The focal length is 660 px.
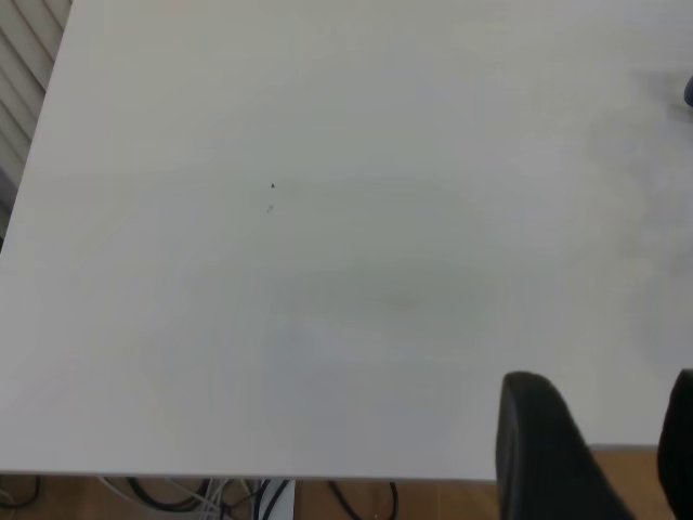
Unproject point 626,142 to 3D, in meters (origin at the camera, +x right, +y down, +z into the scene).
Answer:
(0.231, -0.107, 0.567)

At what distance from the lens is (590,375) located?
481 mm

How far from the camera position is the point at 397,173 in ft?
1.869

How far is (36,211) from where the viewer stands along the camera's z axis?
0.579 metres

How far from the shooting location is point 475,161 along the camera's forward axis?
0.570 m

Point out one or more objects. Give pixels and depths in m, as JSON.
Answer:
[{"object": "bare table", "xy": [326, 272], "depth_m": 0.533}]

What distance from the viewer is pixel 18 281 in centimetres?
55.0

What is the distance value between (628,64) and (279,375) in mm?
415

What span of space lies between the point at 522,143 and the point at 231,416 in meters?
0.331

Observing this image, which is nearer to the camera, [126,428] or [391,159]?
[126,428]

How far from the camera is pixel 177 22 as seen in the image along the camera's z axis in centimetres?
66.8

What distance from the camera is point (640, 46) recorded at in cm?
61.2

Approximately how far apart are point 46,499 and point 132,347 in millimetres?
1239

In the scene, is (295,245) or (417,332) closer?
(417,332)

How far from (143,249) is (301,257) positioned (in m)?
0.133

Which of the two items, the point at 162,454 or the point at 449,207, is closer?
the point at 162,454

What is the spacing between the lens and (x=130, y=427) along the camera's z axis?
0.489 m

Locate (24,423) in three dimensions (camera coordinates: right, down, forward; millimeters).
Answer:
(-244, 115, 497)
